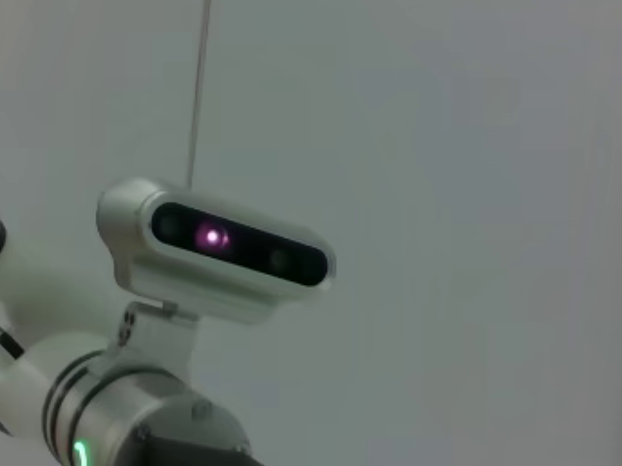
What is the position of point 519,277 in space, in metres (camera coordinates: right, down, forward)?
(0.153, 0.033, 0.820)

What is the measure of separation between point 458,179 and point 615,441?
0.766 ft

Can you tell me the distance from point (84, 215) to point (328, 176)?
0.578ft

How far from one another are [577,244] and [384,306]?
0.15 meters

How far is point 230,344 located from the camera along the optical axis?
0.79 m

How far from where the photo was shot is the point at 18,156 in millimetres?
750

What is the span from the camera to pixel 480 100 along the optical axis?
2.649 feet

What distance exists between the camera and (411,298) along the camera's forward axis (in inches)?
31.75

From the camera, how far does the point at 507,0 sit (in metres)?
0.81

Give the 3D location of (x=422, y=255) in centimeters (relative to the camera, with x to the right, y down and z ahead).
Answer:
(8.1, 1.7, 80.6)

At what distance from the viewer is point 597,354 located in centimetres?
83.4

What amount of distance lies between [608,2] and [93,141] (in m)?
0.38

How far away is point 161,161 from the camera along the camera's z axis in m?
0.77

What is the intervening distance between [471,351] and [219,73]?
10.79 inches

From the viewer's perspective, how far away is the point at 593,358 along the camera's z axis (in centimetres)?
83.3

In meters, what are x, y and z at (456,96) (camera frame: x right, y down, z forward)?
(0.104, -0.097, 0.804)

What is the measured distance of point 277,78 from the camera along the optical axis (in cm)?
77.9

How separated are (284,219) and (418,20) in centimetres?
16.9
